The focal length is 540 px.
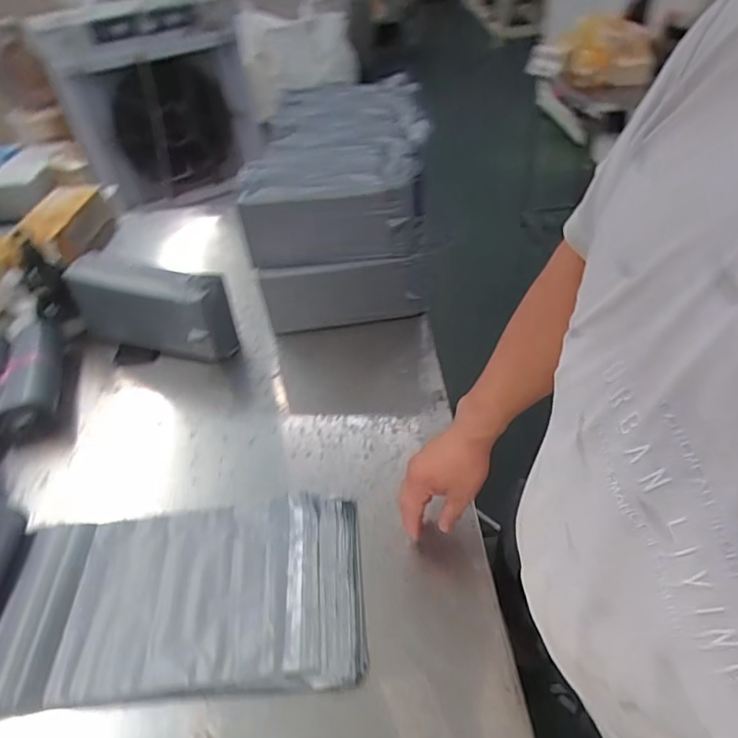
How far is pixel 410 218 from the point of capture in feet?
3.106

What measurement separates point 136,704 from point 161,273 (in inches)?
27.96

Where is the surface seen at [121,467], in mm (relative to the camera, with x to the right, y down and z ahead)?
(-384, 153, 838)

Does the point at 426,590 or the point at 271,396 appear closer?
the point at 426,590

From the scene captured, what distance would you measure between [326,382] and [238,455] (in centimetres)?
32.2

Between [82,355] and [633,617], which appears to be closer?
[633,617]

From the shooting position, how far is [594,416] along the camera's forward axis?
0.312 metres

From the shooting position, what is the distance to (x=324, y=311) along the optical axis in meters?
1.048

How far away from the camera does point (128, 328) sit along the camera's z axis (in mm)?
1088

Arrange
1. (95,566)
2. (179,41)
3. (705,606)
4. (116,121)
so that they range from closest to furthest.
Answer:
1. (705,606)
2. (95,566)
3. (116,121)
4. (179,41)

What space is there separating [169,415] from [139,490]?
176 millimetres

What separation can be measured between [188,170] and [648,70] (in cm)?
207.8

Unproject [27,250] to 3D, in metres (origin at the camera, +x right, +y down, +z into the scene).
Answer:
(-0.656, -0.228, 1.040)

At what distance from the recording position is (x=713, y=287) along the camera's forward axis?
0.231m

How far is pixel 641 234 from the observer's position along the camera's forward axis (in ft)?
0.901

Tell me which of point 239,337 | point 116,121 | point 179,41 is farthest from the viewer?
point 179,41

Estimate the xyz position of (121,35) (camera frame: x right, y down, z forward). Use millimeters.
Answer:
(-969, -1302, 2115)

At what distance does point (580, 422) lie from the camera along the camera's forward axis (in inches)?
12.90

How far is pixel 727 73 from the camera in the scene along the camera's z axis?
248mm

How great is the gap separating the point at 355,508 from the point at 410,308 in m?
0.459

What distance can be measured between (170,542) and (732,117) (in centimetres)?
73.3

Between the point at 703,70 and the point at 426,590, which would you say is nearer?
the point at 703,70

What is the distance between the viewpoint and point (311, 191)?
93.0 cm
